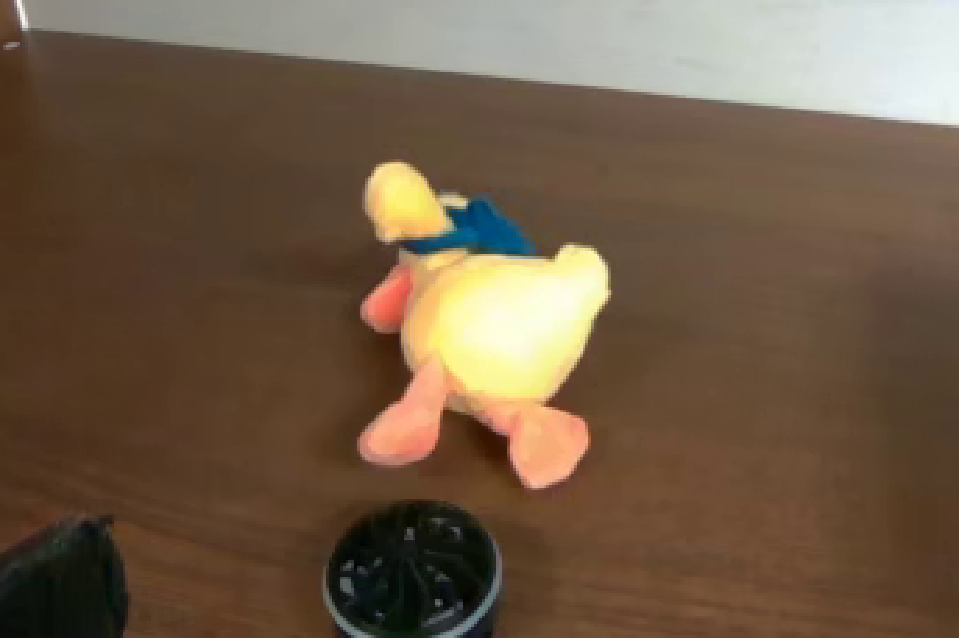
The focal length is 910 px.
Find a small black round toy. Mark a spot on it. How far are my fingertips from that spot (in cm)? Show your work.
Where the fingertips would meet: pixel (546, 565), depth ≈ 9.5 cm
Small black round toy: pixel (413, 578), depth ≈ 25.9 cm
Forward = object depth - fingertip depth = 25.9 - 9.5 = 16.4 cm
Right of the fingertips ≈ -4.0 cm
Down from the fingertips ≈ 6.2 cm
Distance = sqrt(forward^2 + right^2 + down^2) = sqrt(16.4^2 + (-4.0)^2 + 6.2^2) = 18.0 cm
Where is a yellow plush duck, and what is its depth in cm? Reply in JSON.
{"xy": [486, 307], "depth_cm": 32.3}
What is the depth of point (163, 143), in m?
0.538
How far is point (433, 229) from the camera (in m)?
0.345
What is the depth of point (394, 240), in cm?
34.3
